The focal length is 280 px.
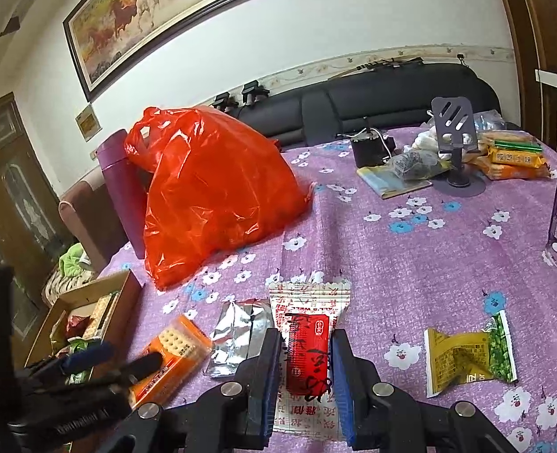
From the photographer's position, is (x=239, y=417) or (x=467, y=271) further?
(x=467, y=271)

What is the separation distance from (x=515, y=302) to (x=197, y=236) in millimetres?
351

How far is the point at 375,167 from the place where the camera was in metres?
0.42

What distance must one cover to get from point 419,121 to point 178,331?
4.520ft

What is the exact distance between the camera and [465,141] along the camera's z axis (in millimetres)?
289

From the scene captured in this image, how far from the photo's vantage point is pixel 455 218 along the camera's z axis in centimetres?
26.5

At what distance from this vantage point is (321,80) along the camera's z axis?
1451 mm

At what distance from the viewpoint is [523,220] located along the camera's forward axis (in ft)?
0.71

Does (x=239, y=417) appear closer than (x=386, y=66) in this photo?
Yes

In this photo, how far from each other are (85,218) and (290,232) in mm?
1289

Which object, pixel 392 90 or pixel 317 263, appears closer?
pixel 317 263

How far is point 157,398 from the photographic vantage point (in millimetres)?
194

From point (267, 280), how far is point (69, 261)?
6.712 feet

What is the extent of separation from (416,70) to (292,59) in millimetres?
714

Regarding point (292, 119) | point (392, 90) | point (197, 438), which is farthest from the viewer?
point (292, 119)

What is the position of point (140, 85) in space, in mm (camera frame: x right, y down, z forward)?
(-1060, -1108, 1704)

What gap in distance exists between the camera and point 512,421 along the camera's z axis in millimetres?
88

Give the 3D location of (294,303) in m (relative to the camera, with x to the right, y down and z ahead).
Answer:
(0.007, 0.035, 0.123)

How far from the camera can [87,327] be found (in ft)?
0.98

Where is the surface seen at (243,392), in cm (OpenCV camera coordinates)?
(-1.2, 5.0, 7.2)

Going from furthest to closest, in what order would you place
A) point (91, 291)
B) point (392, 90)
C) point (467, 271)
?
point (392, 90)
point (91, 291)
point (467, 271)

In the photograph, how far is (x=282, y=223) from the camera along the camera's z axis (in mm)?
363

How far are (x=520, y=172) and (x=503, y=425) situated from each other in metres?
0.34
